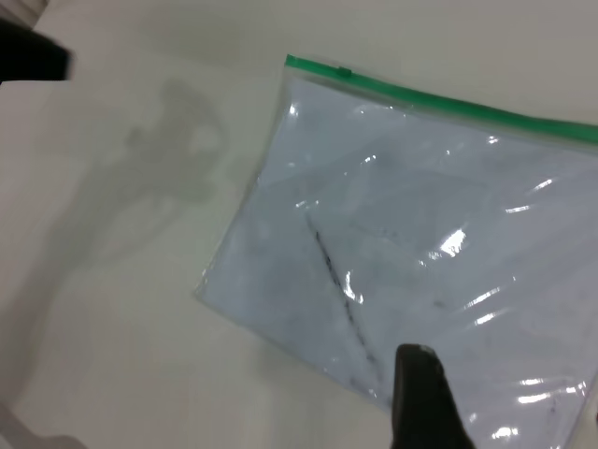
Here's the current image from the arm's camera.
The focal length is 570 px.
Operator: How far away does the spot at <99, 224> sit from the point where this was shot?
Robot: 0.576 m.
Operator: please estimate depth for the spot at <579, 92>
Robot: It's roughly 0.387 m from the lens.
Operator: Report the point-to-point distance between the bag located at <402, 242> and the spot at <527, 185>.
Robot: About 0.092 m apart.
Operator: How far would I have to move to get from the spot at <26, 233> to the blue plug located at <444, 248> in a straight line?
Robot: I can't spot any blue plug.
